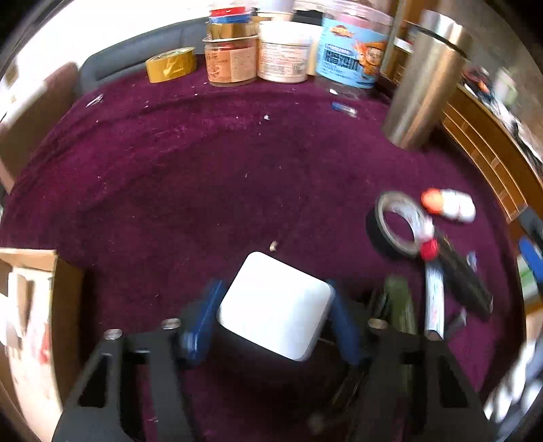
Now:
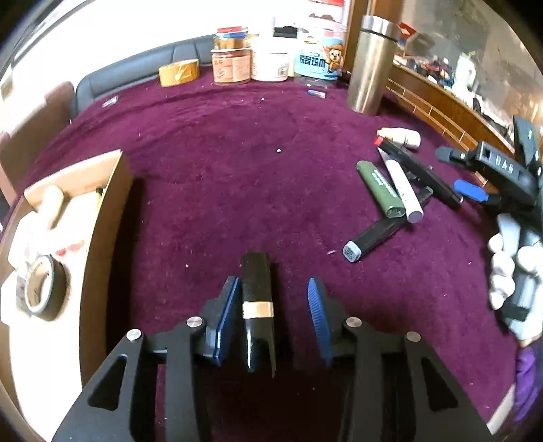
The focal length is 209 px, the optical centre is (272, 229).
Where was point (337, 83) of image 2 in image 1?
[372, 92]
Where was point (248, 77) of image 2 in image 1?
[253, 75]
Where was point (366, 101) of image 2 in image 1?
[412, 132]
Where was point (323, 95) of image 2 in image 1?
[353, 113]
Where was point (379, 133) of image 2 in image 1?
[426, 200]
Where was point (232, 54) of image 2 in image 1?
[230, 45]
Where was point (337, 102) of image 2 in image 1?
[370, 126]
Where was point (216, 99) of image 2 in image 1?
[202, 115]
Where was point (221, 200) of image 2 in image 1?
hidden
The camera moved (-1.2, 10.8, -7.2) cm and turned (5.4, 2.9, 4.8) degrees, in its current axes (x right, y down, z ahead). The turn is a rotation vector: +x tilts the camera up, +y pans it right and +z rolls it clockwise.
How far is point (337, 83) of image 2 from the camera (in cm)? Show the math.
In image 1: (372, 92)
Lens distortion: too large to triangulate
Depth ~ 36.7 cm
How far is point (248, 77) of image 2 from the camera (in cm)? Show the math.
In image 1: (253, 75)
Lens distortion: too large to triangulate
Depth ~ 34.5 cm
